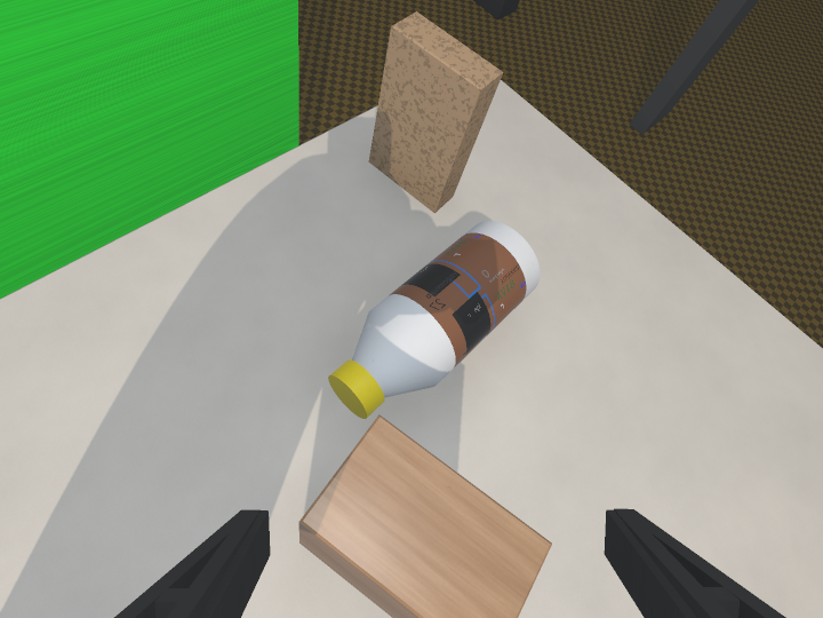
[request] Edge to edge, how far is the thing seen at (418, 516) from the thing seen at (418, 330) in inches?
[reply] ~1.0 inches
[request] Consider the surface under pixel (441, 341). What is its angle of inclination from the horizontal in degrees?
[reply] ~34°
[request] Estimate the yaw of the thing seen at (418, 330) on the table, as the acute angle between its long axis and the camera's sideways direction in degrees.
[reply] ~46°
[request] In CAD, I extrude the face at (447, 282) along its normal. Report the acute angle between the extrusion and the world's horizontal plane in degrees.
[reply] ~77°
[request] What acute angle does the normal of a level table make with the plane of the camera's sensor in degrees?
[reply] ~61°
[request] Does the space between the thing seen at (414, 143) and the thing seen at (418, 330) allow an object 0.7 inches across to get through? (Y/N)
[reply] Y
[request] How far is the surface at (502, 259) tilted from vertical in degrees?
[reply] ~80°
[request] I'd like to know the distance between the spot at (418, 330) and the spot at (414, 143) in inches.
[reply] ~5.6 inches
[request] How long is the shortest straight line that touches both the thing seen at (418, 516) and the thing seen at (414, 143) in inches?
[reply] ~7.6 inches
